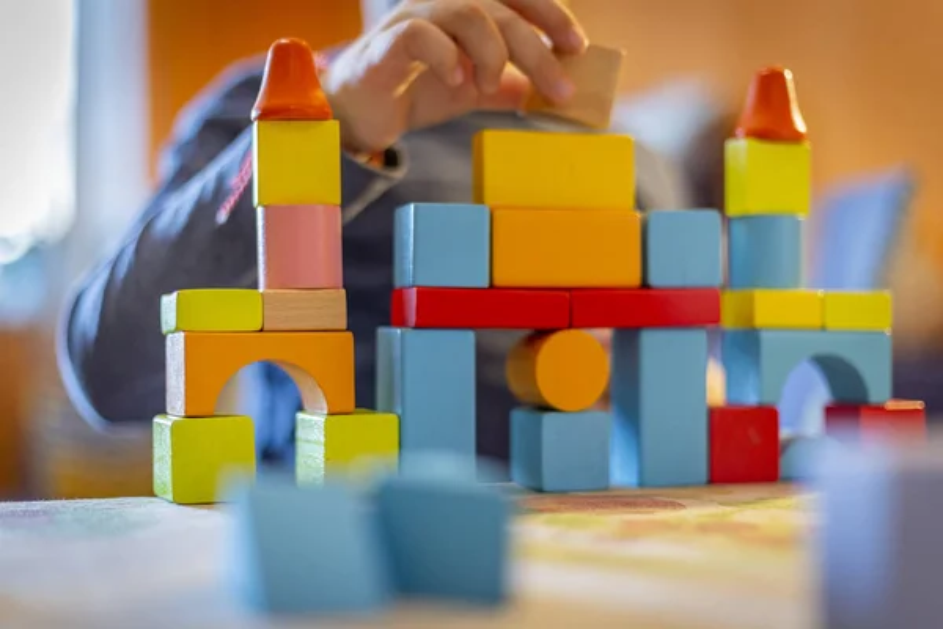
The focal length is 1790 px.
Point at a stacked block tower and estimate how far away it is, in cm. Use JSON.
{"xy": [274, 310], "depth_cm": 59.8}
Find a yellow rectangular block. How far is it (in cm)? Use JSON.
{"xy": [554, 170], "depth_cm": 62.7}
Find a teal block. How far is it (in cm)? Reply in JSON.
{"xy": [792, 348], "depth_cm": 65.0}
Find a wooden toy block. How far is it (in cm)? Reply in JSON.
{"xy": [242, 349], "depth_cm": 59.3}
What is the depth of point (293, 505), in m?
0.43
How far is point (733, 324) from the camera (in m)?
0.66
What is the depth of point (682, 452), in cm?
63.1
